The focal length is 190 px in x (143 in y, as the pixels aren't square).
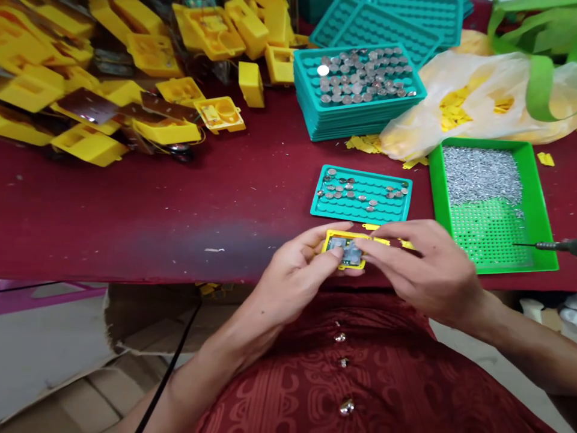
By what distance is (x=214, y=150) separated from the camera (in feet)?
0.959

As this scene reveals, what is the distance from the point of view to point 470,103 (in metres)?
0.236

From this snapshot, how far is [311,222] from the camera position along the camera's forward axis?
0.848 feet

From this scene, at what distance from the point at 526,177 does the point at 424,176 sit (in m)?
0.149

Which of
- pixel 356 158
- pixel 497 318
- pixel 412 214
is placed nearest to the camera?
pixel 497 318

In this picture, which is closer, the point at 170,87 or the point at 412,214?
the point at 412,214

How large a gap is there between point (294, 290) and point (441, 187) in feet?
0.794

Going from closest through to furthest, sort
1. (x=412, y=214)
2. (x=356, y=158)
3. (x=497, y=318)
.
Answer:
(x=497, y=318), (x=412, y=214), (x=356, y=158)

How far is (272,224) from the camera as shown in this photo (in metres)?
0.265

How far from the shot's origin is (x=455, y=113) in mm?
257

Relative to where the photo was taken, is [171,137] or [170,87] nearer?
[171,137]

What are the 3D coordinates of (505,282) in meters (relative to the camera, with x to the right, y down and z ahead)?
(0.307, 0.127, 0.210)

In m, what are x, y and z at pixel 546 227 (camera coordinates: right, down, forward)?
(0.342, 0.020, 0.184)

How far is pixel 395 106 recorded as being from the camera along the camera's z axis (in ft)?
0.670

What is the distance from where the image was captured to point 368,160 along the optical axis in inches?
10.45

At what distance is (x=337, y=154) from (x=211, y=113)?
17.1 centimetres

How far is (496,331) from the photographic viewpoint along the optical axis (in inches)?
4.57

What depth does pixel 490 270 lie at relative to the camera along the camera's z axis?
203 millimetres

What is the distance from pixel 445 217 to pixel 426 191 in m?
0.063

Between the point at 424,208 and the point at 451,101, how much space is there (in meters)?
0.234

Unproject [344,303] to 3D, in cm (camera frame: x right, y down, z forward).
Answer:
(8.4, 17.3, 27.7)

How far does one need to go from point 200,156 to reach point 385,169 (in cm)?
25.3
